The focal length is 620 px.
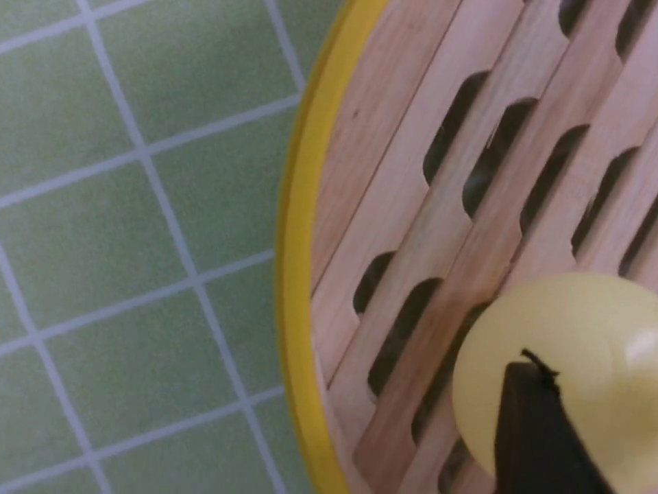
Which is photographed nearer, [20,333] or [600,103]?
[600,103]

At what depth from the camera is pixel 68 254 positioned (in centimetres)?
18.1

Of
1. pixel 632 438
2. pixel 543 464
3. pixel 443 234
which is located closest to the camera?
pixel 543 464

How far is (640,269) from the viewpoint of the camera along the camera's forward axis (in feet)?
0.50

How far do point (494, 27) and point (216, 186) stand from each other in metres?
0.09

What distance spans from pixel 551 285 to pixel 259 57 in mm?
101

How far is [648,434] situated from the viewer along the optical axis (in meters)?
0.12

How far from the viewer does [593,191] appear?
15.0cm

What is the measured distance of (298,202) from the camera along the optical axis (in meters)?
0.11

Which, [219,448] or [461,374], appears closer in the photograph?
[461,374]

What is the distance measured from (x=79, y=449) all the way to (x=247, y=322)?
0.06 meters

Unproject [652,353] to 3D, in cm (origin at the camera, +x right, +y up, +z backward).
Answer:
(6.5, -2.2, -12.1)

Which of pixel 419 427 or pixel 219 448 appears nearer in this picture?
pixel 419 427

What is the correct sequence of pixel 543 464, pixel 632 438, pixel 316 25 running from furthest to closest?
pixel 316 25 > pixel 632 438 > pixel 543 464

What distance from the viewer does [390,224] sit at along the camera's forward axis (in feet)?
0.47

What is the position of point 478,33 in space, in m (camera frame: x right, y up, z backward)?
(0.035, 0.051, -0.146)

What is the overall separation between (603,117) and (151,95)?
12.0cm

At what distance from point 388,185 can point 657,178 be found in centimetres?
6.9

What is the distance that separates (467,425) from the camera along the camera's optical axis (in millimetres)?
136

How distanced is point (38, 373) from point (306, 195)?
116 millimetres

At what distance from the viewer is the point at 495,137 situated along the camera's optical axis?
15.0cm

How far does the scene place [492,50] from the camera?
0.15 meters

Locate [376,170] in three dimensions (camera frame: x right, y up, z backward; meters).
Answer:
(0.011, 0.018, -0.142)
